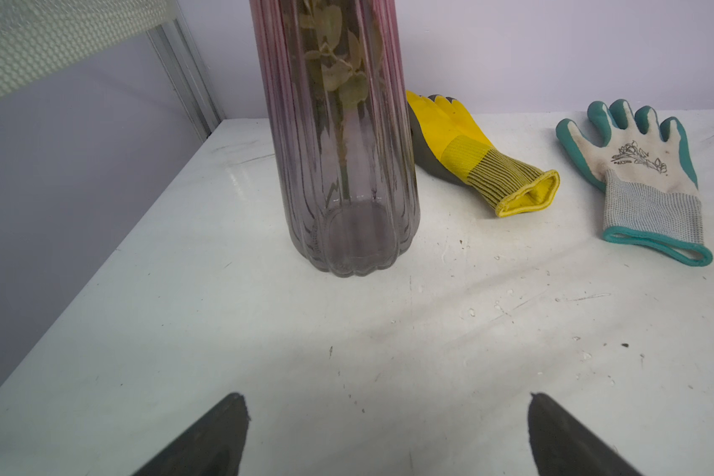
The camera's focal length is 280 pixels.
Prompt: Quick check: is the yellow glove located at (x=483, y=158) more than 100 millimeters away from the fingertips on the gripper, as the crow flies? True or false?
Response: true

Prompt: what side of the gripper is the teal-and-white glove located at (x=640, y=179) on, horizontally speaking, in this image?
Response: right

Prompt: gripper goes 100 millimeters forward, fingertips short of the teal-and-white glove located at (x=640, y=179)? True or false?
Response: true

